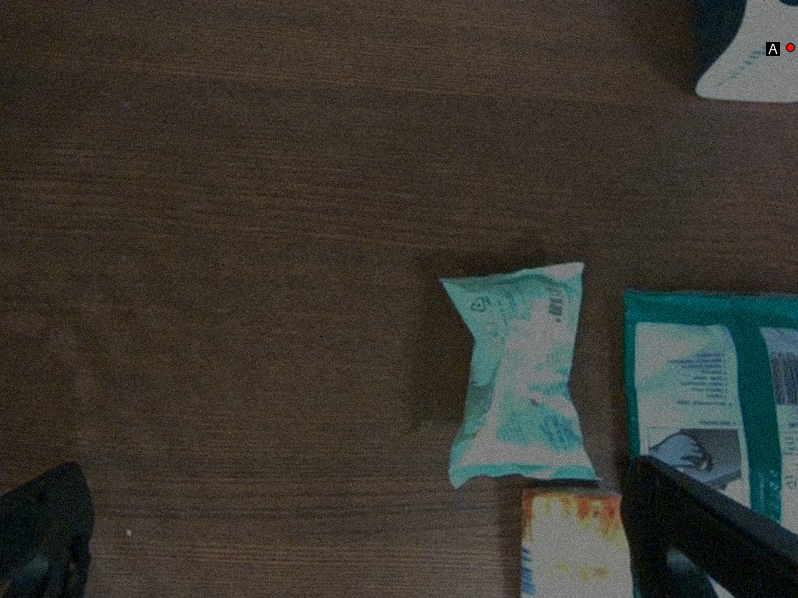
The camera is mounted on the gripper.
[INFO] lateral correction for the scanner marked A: Right.
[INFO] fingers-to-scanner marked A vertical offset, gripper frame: Up by 0.068 m.
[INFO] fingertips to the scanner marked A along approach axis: 0.275 m.
